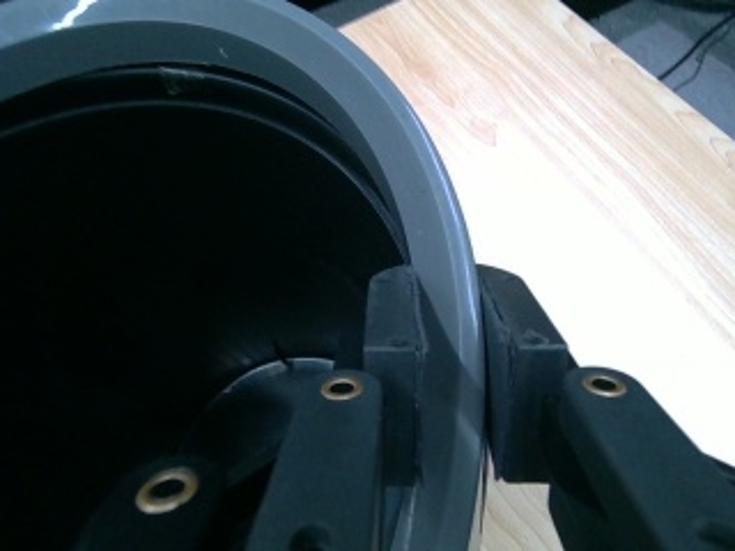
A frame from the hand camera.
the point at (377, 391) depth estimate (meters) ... 0.068
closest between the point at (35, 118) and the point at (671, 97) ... point at (35, 118)
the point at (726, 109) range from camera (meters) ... 1.227
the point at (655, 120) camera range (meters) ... 0.462
